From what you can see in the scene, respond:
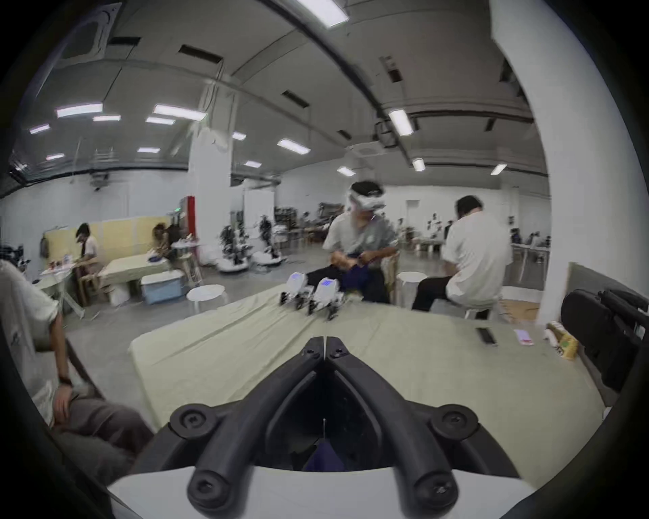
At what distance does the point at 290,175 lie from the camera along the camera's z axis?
10.28 m

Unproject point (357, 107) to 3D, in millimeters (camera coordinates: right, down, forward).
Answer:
(1170, -5429, 5353)

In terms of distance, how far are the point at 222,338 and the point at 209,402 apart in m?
0.36

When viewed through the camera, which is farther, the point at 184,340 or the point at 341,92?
the point at 341,92

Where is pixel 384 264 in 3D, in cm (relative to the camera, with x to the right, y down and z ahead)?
(46.5, 3.0, 145.4)

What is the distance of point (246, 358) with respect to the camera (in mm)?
607

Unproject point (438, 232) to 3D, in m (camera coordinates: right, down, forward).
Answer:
(4.961, -1.208, 7.434)

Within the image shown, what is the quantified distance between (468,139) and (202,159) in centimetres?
968.9

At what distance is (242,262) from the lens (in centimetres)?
360.2

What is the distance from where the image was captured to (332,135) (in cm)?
768.3

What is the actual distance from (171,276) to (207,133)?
3.50 metres

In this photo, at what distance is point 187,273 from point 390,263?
9.574 ft

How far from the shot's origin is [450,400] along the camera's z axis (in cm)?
37.4

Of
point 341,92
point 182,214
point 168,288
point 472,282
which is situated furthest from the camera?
point 341,92

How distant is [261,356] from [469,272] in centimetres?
115.0

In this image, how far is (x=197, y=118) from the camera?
9.132 ft

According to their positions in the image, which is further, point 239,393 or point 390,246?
point 390,246

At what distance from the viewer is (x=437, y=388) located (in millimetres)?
432

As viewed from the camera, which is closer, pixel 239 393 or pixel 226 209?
pixel 239 393

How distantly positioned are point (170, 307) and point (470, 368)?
9.663 ft

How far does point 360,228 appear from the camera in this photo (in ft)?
4.64

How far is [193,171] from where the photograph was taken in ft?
11.82

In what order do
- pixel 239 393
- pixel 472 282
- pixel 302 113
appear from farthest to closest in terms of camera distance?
1. pixel 302 113
2. pixel 472 282
3. pixel 239 393
